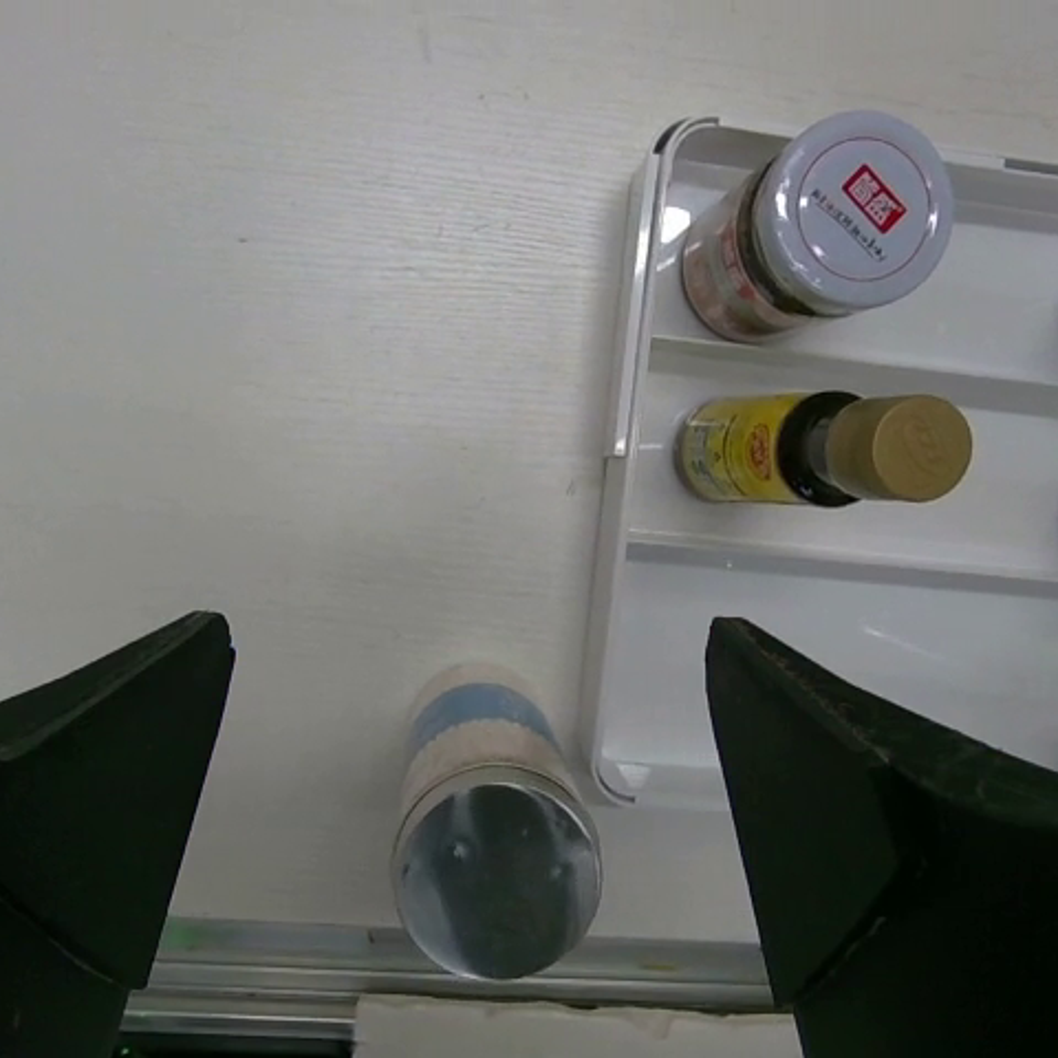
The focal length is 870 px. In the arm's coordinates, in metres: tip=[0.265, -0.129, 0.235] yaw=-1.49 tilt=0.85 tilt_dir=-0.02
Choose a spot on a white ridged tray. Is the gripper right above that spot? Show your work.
White ridged tray: pixel (959, 605)
Spot straight below the gripper: (427, 557)
Offset right in the picture ≈ 0.238 m
Offset up in the picture ≈ -0.023 m
Picture right, in the arm's axes = (cos(yaw), sin(yaw)) = (cos(-1.49), sin(-1.49)) = (0.081, -0.997)
Picture up, in the arm's axes = (-sin(yaw), cos(yaw)) = (0.997, 0.081)
Move = offset right × picture right + offset up × picture up = 0.238 × (0.081, -0.997) + (-0.023) × (0.997, 0.081) = (-0.004, -0.239) m
Target = tip + move = (0.265, -0.129) + (-0.004, -0.239) = (0.261, -0.368) m
Distance to move = √((-0.004)² + (-0.239)²) = 0.239 m
Lined up (within 0.02 m)? 0.239 ≥ 0.02, so no
